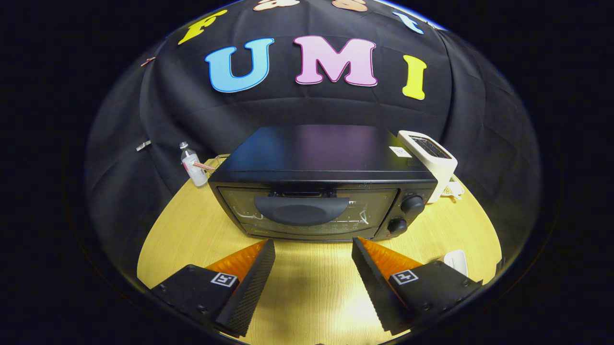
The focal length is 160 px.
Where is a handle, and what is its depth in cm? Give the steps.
Pixel: (329, 207)
Opposite edges: (258, 211), (343, 211)
Apparent size = 343 − 258 = 85 px
True size ≈ 9.4 cm
Depth = focal length × true size / apparent size = 160 × 9.4 / 85 = 17.7 cm
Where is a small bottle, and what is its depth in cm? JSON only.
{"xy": [197, 174], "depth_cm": 41.3}
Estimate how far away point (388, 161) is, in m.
0.19
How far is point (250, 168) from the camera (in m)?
0.19
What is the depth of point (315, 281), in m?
0.21
